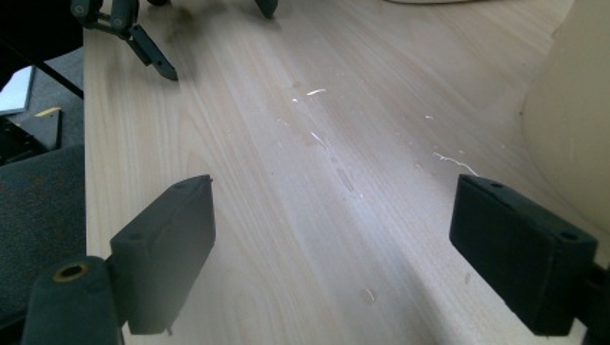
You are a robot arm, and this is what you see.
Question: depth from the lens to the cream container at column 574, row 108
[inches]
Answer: 5.0 inches

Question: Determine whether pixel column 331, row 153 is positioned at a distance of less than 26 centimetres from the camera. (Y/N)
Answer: Y

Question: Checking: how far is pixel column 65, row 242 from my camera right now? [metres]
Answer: 0.271 metres

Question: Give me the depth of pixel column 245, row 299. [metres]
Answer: 0.144 metres

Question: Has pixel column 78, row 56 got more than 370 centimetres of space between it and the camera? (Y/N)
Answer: N

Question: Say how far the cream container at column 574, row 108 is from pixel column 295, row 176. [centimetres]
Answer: 12.8 centimetres

